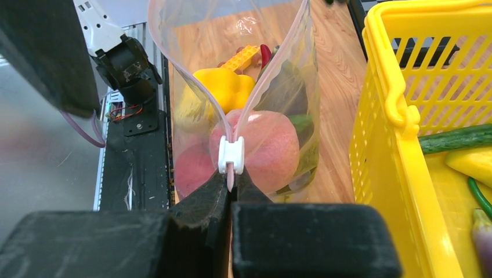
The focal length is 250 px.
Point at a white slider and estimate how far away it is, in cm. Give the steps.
Pixel: (231, 155)
Edge pixels: (219, 154), (243, 156)
Size in the image = sqrt((243 - 219)^2 + (156 - 154)^2) = 24 px
Physical size: about 1.0 cm
Depth = focal length * physical size / size in the image = 250 * 1.0 / 24 = 10.4 cm
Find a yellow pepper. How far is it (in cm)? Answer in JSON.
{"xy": [223, 87], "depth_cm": 22.8}
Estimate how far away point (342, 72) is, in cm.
53.2
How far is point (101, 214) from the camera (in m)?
0.03
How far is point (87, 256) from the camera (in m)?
0.03
